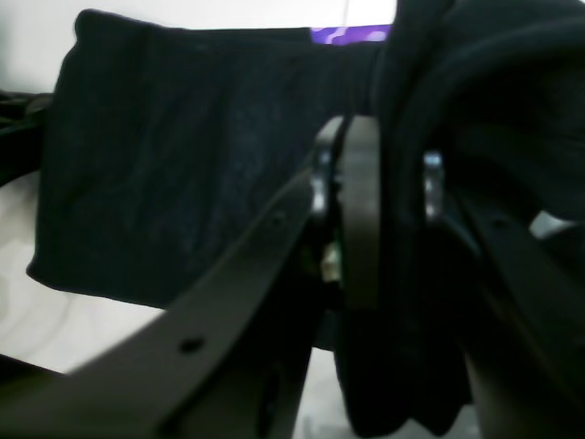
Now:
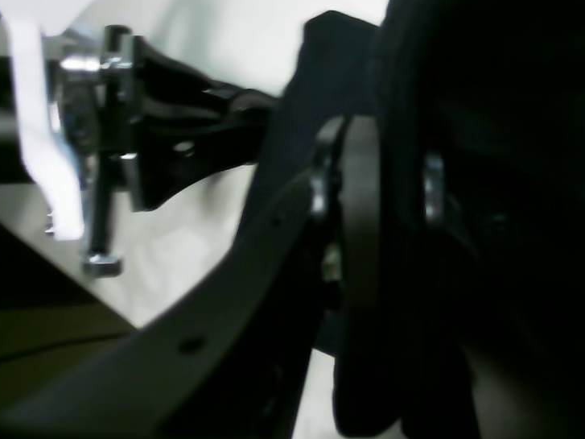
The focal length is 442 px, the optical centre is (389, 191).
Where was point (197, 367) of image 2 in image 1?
on the gripper
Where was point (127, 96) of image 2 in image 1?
out of view
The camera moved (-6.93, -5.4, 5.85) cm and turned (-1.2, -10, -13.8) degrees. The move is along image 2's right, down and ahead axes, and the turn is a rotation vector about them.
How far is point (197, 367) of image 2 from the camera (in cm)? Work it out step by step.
Same point in image 1: it moves with the camera, so can't triangulate
Depth: about 5.3 cm
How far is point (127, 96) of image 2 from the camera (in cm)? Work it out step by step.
Same point in image 1: out of view, so can't triangulate
Depth: about 22.1 cm
